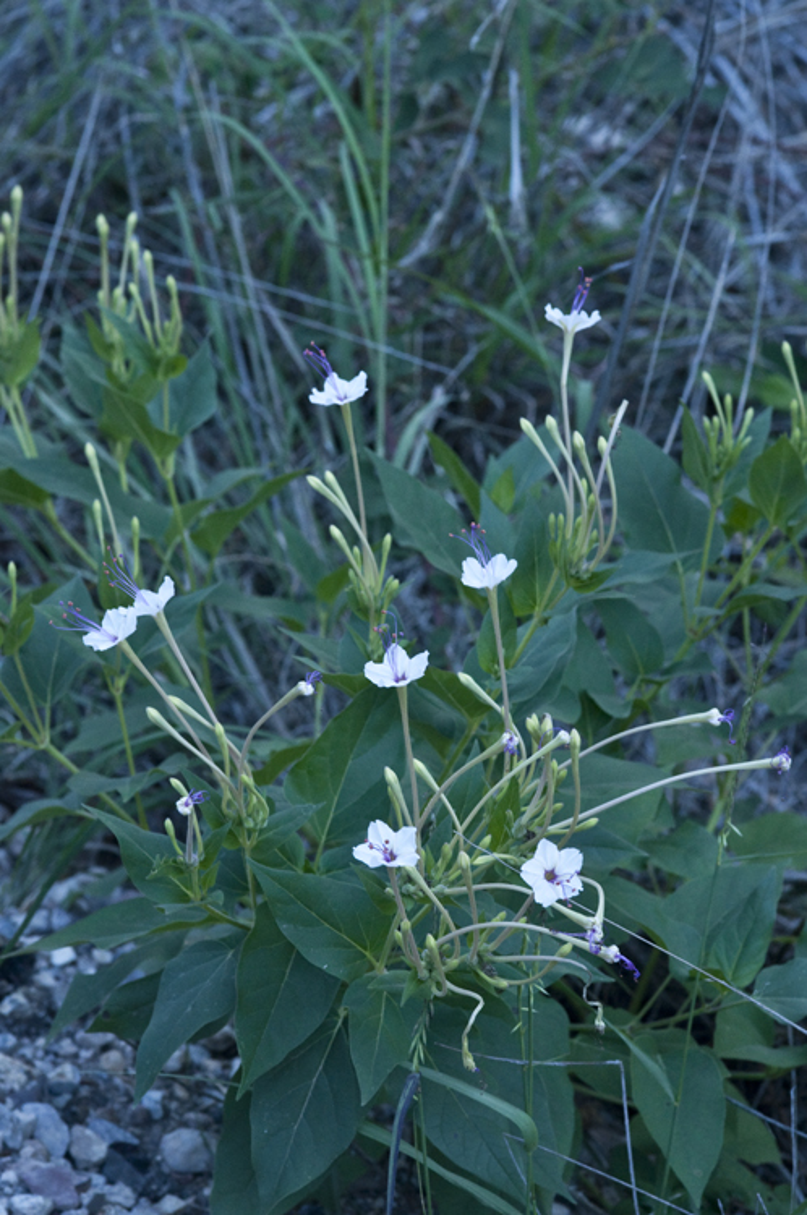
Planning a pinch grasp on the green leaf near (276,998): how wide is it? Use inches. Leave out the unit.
1.9

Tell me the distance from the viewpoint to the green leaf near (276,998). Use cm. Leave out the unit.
86.0

